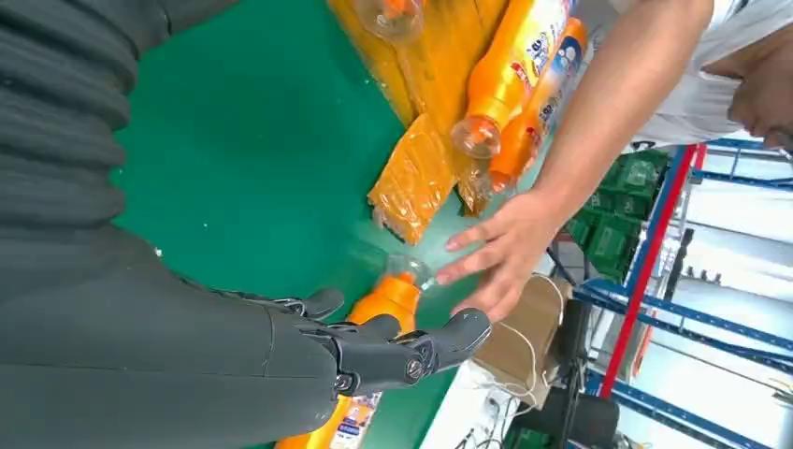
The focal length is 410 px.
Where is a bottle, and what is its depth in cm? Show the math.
Pixel: (526, 130)
Edge pixels: (493, 190), (585, 27)
Size in pixels = √((585 - 493)² + (190 - 27)²) = 187 px
True size ≈ 28.1 cm
Distance from the camera = focal length × true size / size in pixels = 410 × 28.1 / 187 = 61.6 cm
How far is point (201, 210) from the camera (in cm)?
31.3
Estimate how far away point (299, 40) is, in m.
0.335
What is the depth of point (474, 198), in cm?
62.5
